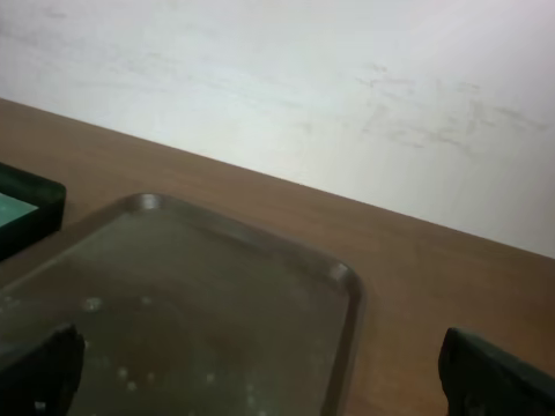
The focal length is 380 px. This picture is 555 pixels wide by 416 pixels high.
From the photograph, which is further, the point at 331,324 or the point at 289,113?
the point at 289,113

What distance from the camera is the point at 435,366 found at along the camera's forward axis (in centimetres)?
34.4

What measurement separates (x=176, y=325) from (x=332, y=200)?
14.20 inches

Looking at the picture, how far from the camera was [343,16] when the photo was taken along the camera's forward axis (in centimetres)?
52.4

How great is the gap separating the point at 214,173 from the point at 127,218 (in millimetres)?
194

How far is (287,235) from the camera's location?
1.582 feet

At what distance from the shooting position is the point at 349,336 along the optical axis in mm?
343

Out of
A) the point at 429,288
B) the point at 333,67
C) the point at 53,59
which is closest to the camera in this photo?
the point at 429,288

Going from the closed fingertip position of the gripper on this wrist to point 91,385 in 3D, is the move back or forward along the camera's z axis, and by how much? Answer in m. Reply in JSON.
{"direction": "forward", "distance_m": 0.155}

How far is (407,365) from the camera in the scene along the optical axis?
337mm

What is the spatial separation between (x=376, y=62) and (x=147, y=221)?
38.3cm

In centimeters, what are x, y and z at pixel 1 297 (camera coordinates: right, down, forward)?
(-22.6, 7.4, 29.4)

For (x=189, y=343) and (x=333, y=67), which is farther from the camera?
(x=333, y=67)

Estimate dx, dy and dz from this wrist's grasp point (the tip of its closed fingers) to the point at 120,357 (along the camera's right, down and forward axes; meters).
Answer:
(-0.112, 0.077, 0.178)

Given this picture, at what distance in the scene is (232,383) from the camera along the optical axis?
27.8 cm

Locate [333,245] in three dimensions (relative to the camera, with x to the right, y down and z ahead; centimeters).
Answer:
(7.2, 4.8, 48.8)

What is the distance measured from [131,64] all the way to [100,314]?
1.514 feet

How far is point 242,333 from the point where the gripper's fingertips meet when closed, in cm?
24.1

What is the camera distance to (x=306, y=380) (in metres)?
0.29

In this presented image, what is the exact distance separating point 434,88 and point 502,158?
145 millimetres

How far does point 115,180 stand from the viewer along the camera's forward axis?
1.674 feet

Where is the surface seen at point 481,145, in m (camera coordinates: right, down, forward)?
(0.296, -0.092, 0.556)

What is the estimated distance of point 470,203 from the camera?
59.4 cm

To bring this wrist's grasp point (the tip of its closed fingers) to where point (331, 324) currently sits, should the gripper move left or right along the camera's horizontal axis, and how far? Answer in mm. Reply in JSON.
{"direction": "right", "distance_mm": 56}

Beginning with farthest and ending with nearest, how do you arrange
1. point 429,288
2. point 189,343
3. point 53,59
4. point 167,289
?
point 53,59 → point 429,288 → point 167,289 → point 189,343

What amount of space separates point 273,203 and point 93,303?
0.974ft

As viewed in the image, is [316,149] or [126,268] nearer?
[126,268]
